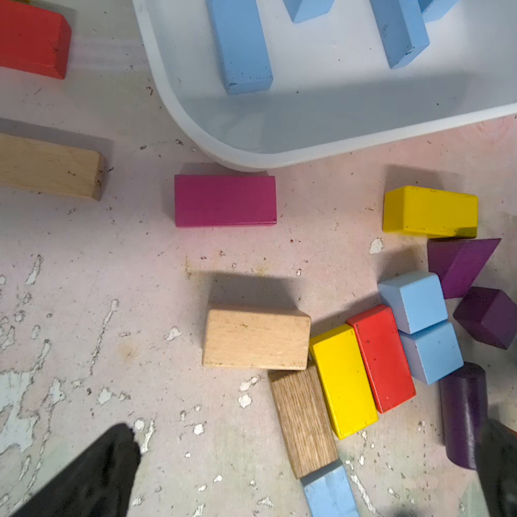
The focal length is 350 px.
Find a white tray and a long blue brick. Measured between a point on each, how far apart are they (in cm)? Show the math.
White tray: at (340, 104), depth ≈ 24.2 cm
Long blue brick: at (395, 9), depth ≈ 23.3 cm
Difference in the image plane ≈ 6.8 cm
Depth difference = 24.2 - 23.3 = 0.9 cm
Distance = sqrt(difference in the image plane^2 + depth difference^2) = sqrt(6.8^2 + 0.9^2) = 6.9 cm
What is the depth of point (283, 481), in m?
0.222
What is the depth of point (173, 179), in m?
0.211
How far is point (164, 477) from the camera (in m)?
0.202
